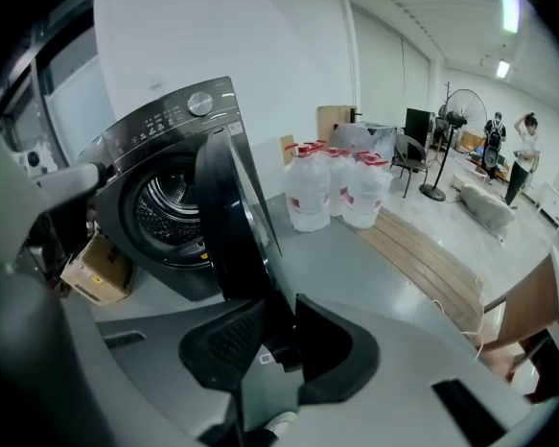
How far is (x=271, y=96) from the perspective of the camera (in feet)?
3.471

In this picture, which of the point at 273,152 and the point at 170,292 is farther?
the point at 273,152

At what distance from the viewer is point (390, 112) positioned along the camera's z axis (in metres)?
1.843

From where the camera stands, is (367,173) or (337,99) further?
(337,99)

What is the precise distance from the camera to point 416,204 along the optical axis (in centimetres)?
135.1

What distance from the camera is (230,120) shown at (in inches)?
14.35

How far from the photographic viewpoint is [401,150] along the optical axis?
1.502 meters

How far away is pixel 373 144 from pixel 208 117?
1443 millimetres

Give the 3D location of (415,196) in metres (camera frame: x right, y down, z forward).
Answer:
(1.810, -0.376, 1.477)

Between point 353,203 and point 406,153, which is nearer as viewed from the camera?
point 353,203

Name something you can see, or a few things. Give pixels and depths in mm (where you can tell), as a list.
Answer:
- open drum (165, 212): 772 mm
- door (232, 222)

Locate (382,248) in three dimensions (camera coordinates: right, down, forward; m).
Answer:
(0.686, 0.169, 0.837)

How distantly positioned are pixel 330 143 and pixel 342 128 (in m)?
0.232

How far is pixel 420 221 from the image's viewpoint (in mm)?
1150

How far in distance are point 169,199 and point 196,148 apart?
0.641m

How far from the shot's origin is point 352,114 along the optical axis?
54.20 inches

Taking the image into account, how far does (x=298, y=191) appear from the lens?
802 millimetres

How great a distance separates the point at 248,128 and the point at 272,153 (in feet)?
1.094
